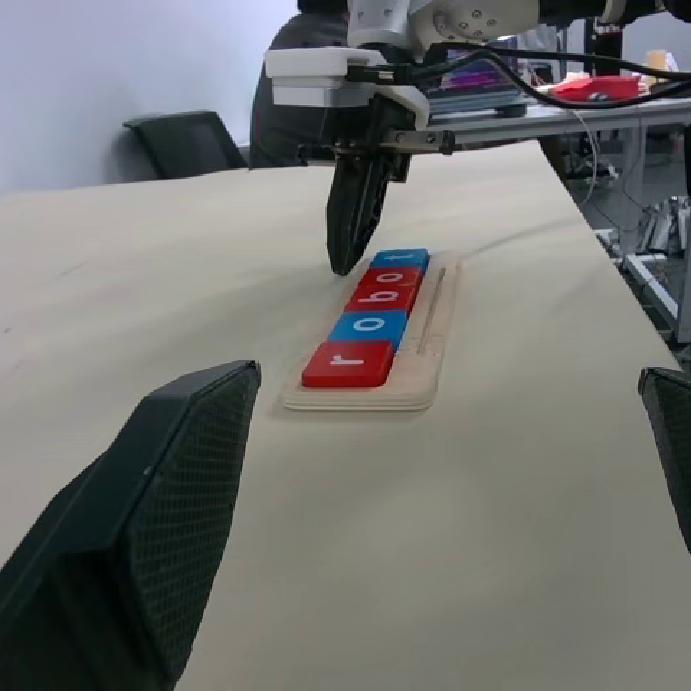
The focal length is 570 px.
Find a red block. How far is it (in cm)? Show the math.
Position in the image: (341, 363)
Opposite edges: (308, 364), (390, 364)
Span in the image = 390 − 308 = 82 px
True span ≈ 3.6 cm
Distance from the camera = focal length × true span / span in the image = 570 × 3.6 / 82 = 25.0 cm
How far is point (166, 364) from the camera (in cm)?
29.0
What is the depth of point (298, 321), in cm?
31.7
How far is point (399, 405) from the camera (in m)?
0.23
